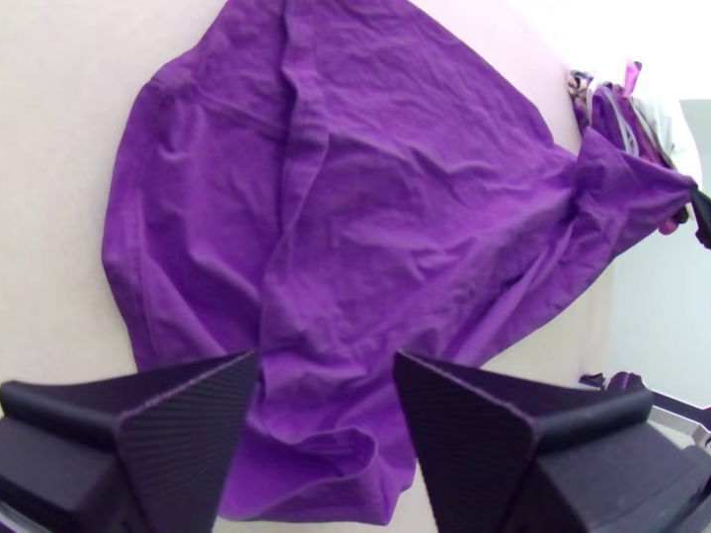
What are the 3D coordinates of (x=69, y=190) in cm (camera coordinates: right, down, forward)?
(-13.2, -3.7, 11.4)

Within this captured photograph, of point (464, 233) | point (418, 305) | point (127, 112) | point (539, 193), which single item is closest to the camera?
point (127, 112)

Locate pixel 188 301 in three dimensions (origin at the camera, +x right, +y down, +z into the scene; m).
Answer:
(-0.079, 0.017, 0.147)

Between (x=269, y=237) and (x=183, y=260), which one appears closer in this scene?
(x=183, y=260)

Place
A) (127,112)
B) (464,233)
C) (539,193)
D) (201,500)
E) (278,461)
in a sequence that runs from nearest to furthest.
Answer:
(201,500) < (127,112) < (278,461) < (464,233) < (539,193)

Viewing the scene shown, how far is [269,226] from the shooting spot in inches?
6.74

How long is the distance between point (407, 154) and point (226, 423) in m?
0.192

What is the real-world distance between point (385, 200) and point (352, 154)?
37 mm

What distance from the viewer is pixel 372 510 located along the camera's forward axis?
15.8cm

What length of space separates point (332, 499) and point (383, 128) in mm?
222

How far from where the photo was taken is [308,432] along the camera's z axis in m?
0.176

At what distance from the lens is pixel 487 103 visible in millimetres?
294

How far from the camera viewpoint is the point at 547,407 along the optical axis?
0.155 feet

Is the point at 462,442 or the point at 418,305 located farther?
the point at 418,305

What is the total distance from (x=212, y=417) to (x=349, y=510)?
5.35 inches

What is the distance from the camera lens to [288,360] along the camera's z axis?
174 millimetres

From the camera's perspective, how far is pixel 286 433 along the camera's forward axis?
0.552ft

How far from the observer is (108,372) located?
12.8 centimetres

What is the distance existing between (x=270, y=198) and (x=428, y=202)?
11.3 centimetres

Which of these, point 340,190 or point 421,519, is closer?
point 340,190

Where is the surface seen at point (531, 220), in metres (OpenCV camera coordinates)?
(0.163, -0.042, 0.282)

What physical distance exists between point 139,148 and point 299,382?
0.145 meters

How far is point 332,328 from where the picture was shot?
0.187 meters
